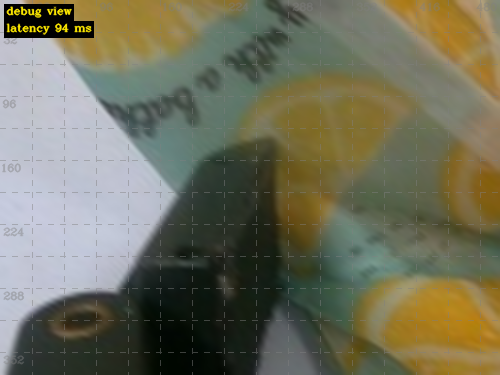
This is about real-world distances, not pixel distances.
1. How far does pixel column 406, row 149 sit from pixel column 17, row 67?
Approx. 0.083 metres.
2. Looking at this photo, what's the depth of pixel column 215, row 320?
Approx. 0.068 metres.
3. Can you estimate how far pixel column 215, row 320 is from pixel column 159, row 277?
Approx. 0.006 metres.
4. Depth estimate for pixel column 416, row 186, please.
Approx. 0.099 metres.
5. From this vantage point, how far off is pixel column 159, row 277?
Approx. 0.067 metres.
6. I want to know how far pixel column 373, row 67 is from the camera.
Approx. 0.090 metres.
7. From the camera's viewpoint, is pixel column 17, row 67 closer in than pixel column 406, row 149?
No.
